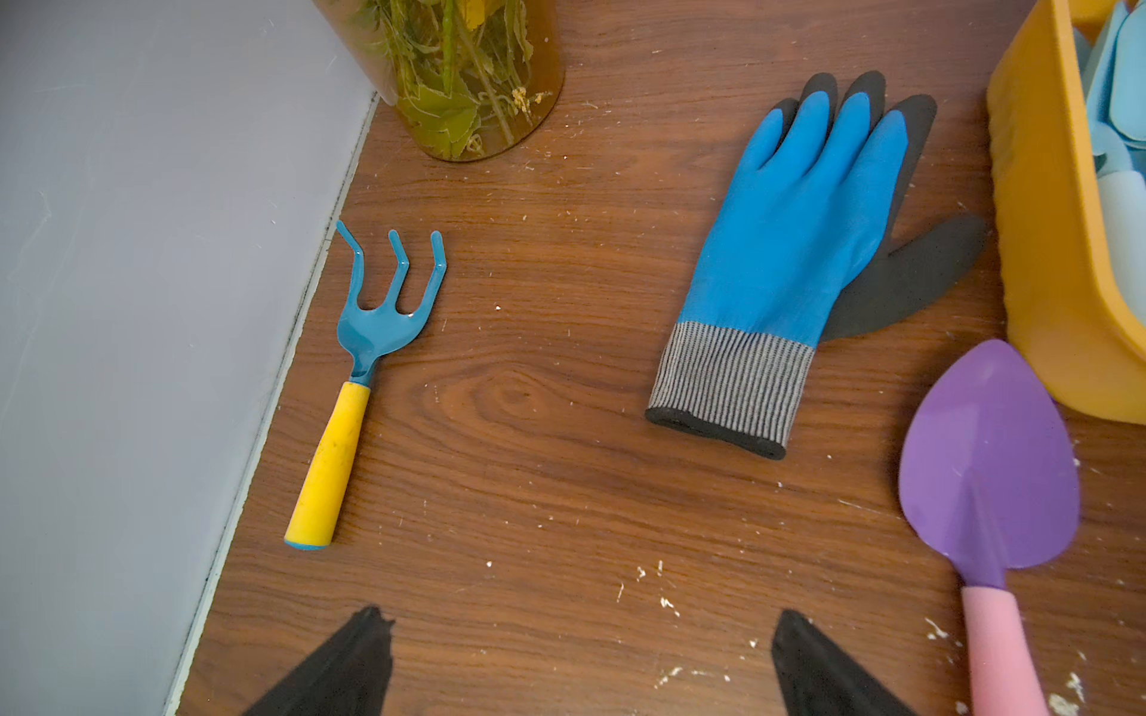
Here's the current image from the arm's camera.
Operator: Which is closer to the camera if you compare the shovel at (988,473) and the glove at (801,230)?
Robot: the shovel
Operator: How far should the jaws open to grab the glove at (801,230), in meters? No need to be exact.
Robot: 0.08m
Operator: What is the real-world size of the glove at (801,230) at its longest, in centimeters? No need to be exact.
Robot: 24cm
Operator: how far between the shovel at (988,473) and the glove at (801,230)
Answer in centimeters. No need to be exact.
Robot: 15cm
